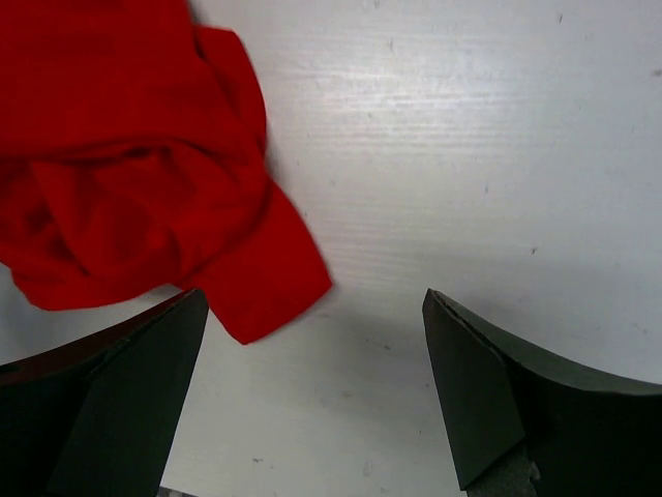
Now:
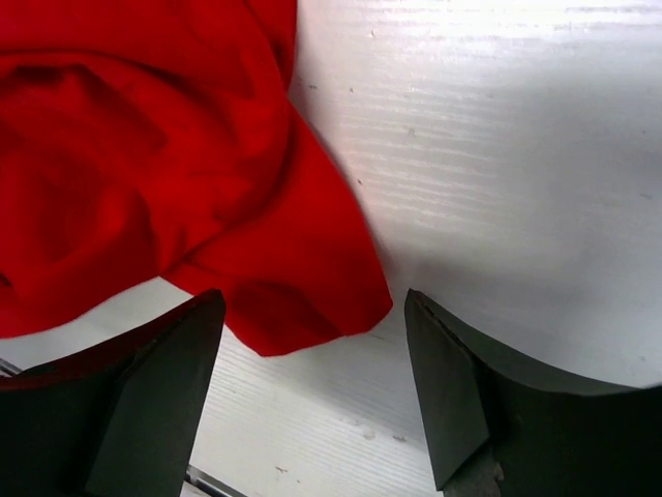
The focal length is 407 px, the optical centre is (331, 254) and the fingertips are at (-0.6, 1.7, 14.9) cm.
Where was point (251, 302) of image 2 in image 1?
[241, 300]
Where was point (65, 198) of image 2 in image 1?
[130, 226]
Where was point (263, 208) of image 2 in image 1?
[249, 233]
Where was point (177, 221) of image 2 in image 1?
[196, 240]
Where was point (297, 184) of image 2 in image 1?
[270, 218]
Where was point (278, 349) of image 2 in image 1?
[256, 336]
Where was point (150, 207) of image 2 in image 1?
[176, 233]
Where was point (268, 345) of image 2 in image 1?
[248, 334]
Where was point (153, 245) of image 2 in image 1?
[179, 256]
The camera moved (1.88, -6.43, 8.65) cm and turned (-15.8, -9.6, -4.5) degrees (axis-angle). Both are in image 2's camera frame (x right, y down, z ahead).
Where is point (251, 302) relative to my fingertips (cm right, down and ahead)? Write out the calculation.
Match in image 1: (241, 300)
Lens distortion: small
With the camera's turn undone = (241, 300) rotated by (15.8, 9.6, 4.5) degrees = (312, 183)
Disparity in y = 183 - 302 = -119 px
Pixels from centre = 183 - 254 = -71 px
Depth = (focal length * move down - pixels from centre * move ahead) / disparity = (407 * (-6.43) - (-71) * 8.65) / (-119) = (-2617.01 - (-614.15)) / (-119) = -2002.86 / (-119) = 16.8 cm
Right of the camera = (x - centre x) * depth / focal length = (251 - 331) * 16.8 / 407 = -3.3 cm
Down from the camera = (y - centre y) * depth / focal length = (302 - 254) * 16.8 / 407 = 2.0 cm
Offset = (right, down, depth) - fingertips = (-3.3, 2.0, 16.8) - (-0.6, 1.7, 14.9) = (-2.7, 0.3, 1.9) cm
Would the fingertips close on that exact spot? maybe
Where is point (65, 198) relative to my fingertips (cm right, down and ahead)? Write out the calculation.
Match in image 1: (130, 226)
Lens distortion: small
With the camera's turn undone = (130, 226) rotated by (15.8, 9.6, 4.5) degrees = (207, 100)
Disparity in x = 207 - 65 = 142 px
Pixels from centre = 207 - 331 = -124 px
Depth = (focal length * move right - pixels from centre * move ahead) / disparity = (407 * 1.88 - (-124) * 8.65) / 142 = (765.16 - (-1072.6)) / 142 = 1837.76 / 142 = 12.9 cm
Right of the camera = (x - centre x) * depth / focal length = (65 - 331) * 12.9 / 407 = -8.4 cm
Down from the camera = (y - centre y) * depth / focal length = (198 - 254) * 12.9 / 407 = -1.8 cm
Offset = (right, down, depth) - fingertips = (-8.4, -1.8, 12.9) - (-0.6, 1.7, 14.9) = (-7.8, -3.5, -2.0) cm
Would the fingertips close on that exact spot? no
